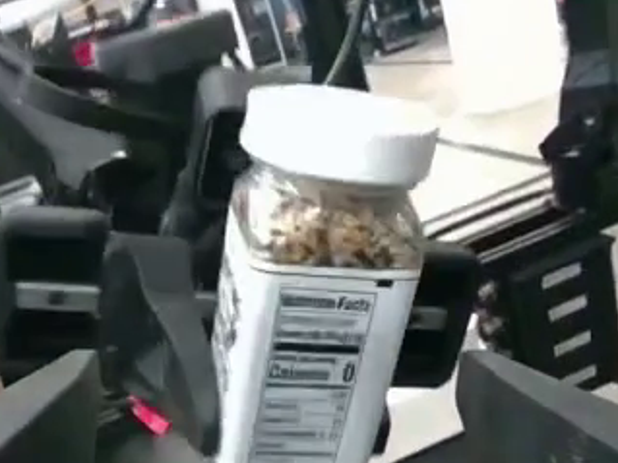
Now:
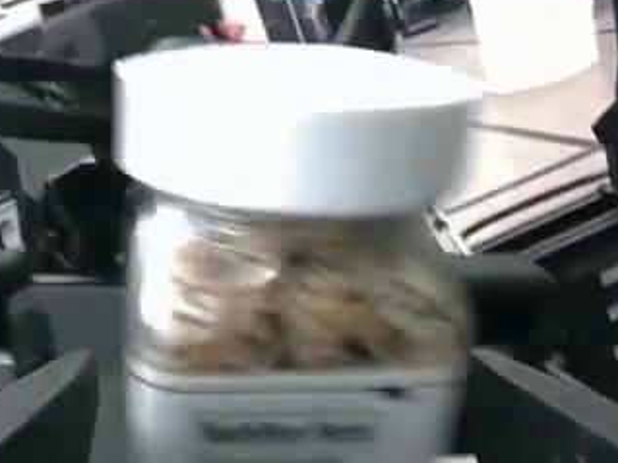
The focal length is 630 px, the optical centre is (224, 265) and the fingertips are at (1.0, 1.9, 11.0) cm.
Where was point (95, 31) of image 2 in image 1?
[145, 57]
